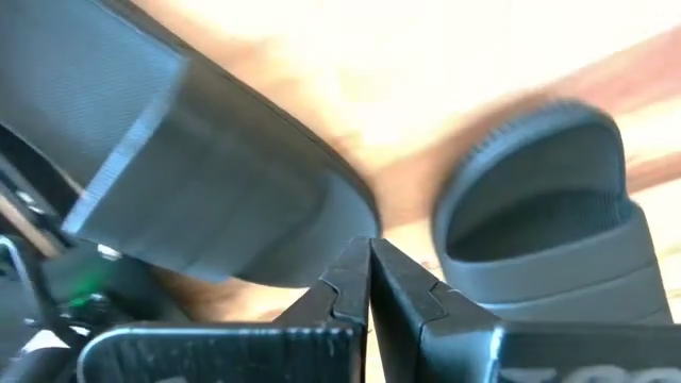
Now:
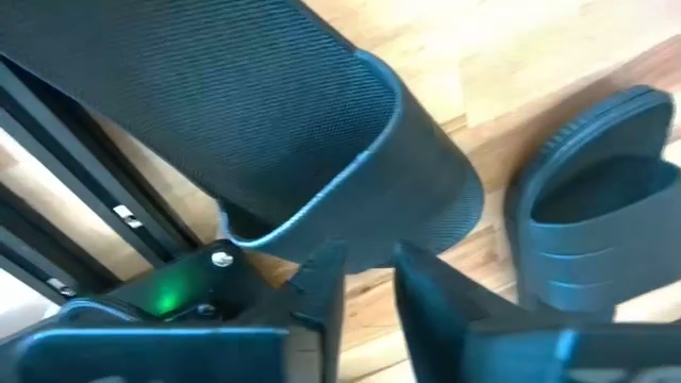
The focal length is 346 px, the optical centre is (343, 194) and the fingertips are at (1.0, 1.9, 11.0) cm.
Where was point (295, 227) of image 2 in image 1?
[99, 205]
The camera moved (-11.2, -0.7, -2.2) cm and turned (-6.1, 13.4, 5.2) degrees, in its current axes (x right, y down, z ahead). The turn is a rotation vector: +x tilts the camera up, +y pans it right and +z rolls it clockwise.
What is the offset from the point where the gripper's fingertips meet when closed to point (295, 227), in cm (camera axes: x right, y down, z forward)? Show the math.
Match in image 1: (99, 205)
Lens distortion: small
With the camera's turn undone = (99, 205) rotated by (6.1, -13.4, -5.2) degrees = (-48, 198)
Shift in x = -48 − 295 = -343 px
Pixels from centre = -48 − 343 = -391 px
Depth = (focal length × move right − pixels from centre × move ahead) / shift = (346 × (-11.2) − (-391) × (-2.2)) / (-343) = (-3875.2 − 860.2) / (-343) = -4735.4 / (-343) = 13.8 cm
Right of the camera = (x − centre x) × depth / focal length = (295 − 343) × 13.8 / 346 = -1.9 cm
Down from the camera = (y − centre y) × depth / focal length = (227 − 194) × 13.8 / 346 = 1.3 cm
Offset = (right, down, depth) − fingertips = (-1.9, 1.3, 13.8) − (1.0, 1.9, 11.0) = (-2.9, -0.6, 2.8) cm
Between the fingers? no
